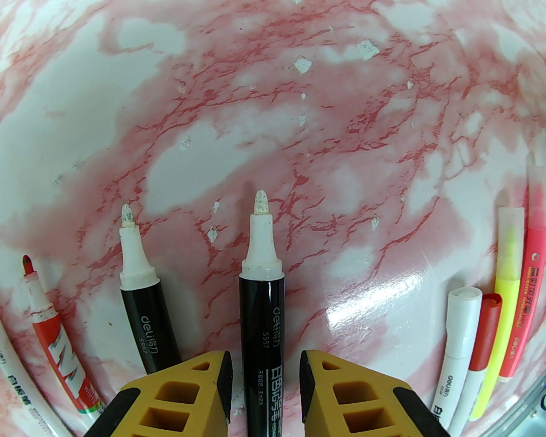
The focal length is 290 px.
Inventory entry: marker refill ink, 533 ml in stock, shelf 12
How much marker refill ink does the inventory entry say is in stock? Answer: 533 ml
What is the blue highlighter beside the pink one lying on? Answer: It's yellow, not blue; a marbled surface.
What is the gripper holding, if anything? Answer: It isn't holding anything; its jaws are open on either side of a black marker.
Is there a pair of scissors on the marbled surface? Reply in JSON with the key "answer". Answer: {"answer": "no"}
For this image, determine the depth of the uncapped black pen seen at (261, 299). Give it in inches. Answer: roughly 3.3 inches
